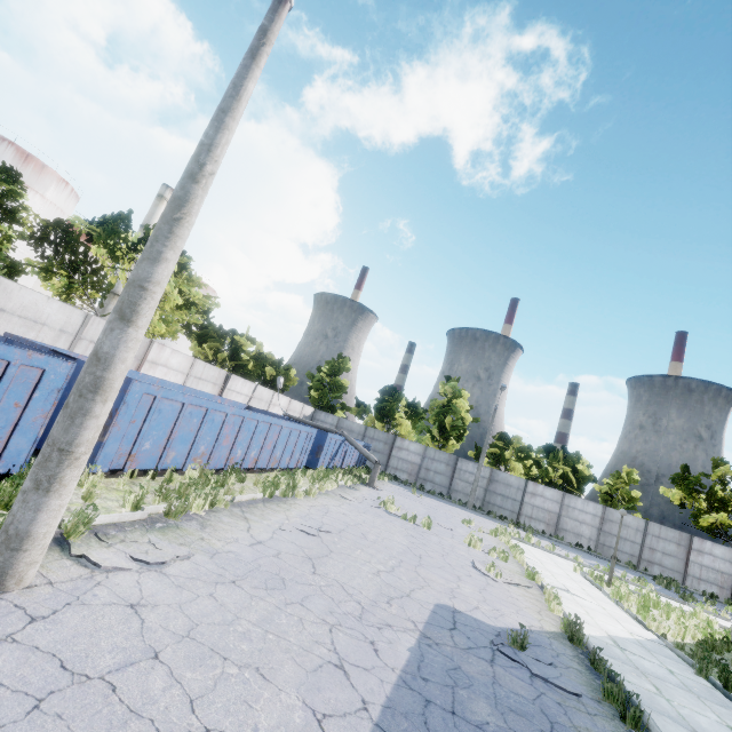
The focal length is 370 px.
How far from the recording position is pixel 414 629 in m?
6.20

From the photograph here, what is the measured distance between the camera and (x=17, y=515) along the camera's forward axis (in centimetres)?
399

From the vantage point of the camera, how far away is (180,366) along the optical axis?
18531 millimetres

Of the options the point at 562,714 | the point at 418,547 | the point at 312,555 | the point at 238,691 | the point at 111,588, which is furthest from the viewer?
the point at 418,547

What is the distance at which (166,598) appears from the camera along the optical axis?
4.73 meters

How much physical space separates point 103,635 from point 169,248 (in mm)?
4392

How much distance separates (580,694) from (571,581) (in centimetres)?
1091

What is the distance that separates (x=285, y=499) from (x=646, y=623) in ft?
38.5

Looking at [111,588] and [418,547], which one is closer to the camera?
[111,588]

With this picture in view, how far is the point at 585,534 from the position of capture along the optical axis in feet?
94.2

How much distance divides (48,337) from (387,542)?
43.4 ft

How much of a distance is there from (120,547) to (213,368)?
16293 mm

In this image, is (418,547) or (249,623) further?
(418,547)

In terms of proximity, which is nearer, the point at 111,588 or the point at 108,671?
the point at 108,671

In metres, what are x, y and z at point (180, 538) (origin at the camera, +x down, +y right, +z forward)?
(3.10, -3.35, 6.59)

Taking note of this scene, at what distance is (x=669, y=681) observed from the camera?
782 centimetres

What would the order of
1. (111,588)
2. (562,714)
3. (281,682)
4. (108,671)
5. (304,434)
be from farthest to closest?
(304,434)
(562,714)
(111,588)
(281,682)
(108,671)

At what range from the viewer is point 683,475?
104ft

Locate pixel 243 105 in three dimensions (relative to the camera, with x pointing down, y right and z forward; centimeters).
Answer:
(-372, -176, 524)

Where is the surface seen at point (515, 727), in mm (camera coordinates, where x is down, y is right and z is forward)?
(4505, 1857, 4555)

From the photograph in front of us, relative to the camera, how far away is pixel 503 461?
34.0 meters

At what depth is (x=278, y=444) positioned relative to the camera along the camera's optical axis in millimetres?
15484

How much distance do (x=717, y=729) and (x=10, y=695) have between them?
10.3m
